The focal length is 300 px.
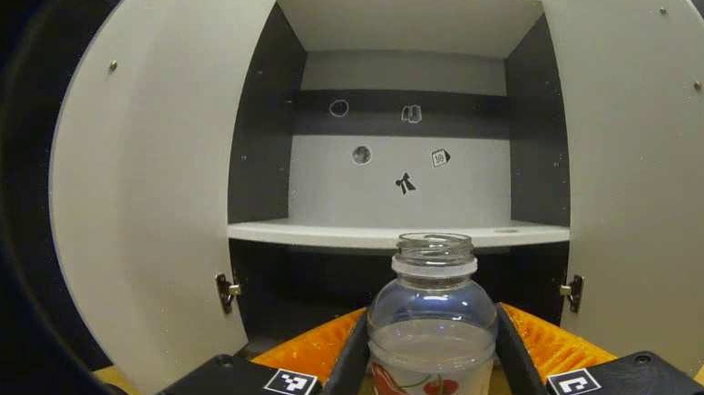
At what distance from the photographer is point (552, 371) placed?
0.063 m

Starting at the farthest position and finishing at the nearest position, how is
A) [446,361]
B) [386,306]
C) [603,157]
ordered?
[603,157] > [386,306] > [446,361]

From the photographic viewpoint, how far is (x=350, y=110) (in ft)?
1.912

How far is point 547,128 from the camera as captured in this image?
356 millimetres

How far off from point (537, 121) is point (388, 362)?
463 mm

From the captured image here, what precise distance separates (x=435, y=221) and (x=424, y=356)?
489mm

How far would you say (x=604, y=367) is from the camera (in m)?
0.049

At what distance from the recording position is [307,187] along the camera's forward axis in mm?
601

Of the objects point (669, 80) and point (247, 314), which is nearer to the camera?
point (669, 80)

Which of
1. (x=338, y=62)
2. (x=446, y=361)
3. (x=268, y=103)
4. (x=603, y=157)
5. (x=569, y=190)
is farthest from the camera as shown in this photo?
(x=338, y=62)

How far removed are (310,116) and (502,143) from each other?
41.7 centimetres

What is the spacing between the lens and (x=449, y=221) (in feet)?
1.847

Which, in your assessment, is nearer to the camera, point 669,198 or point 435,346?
point 435,346

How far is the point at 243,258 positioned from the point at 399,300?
31.8 cm

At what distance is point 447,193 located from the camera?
1.847 feet

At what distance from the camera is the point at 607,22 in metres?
0.164

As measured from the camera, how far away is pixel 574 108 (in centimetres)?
27.0

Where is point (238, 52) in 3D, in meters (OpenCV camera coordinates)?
(-0.164, -0.203, 0.317)

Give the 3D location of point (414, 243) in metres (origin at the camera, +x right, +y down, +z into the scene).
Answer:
(0.027, 0.023, 0.125)

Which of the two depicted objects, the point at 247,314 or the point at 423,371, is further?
the point at 247,314

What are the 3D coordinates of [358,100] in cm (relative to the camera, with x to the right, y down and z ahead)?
(0.6, -23.0, 58.0)

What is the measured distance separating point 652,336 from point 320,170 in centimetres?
60.7

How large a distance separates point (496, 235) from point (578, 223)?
10.8cm
